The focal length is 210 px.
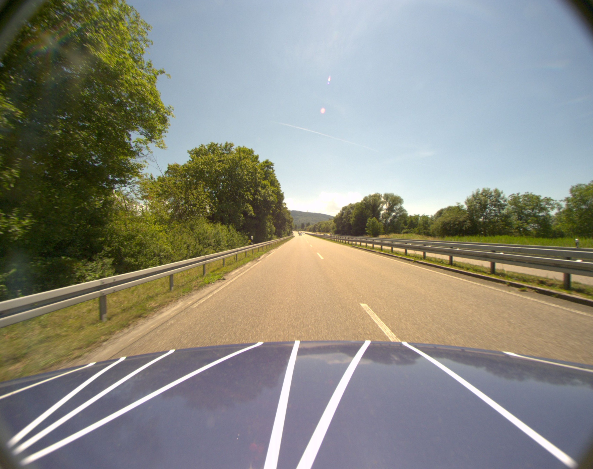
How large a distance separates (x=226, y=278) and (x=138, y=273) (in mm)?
3350

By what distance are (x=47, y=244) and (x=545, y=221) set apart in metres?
74.1

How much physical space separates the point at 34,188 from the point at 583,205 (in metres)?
59.6

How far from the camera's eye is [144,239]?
807cm

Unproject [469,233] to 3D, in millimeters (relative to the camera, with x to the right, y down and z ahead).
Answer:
(27734, -556, 33688)

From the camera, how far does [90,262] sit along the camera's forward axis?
6.90m

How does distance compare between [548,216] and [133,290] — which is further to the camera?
[548,216]

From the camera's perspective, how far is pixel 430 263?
10.5m

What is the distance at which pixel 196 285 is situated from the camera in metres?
6.78

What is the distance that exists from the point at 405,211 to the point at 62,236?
87076mm

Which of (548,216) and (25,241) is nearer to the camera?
(25,241)

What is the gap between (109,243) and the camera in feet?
23.7

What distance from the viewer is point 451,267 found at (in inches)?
361

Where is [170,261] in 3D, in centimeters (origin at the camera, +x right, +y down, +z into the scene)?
(-618, 120, 1013)

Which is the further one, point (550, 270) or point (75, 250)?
point (75, 250)

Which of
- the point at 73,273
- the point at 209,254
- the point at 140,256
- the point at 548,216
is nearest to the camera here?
the point at 73,273

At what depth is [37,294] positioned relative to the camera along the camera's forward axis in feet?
16.5

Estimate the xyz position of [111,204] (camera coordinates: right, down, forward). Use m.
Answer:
(-7.37, -1.27, 8.24)

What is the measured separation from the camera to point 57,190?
558cm

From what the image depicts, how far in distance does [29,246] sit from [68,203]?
1.25 m

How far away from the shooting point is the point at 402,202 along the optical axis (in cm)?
7848

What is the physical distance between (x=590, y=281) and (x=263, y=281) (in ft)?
26.7

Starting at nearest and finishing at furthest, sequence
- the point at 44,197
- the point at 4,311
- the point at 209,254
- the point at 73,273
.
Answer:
the point at 4,311
the point at 44,197
the point at 73,273
the point at 209,254
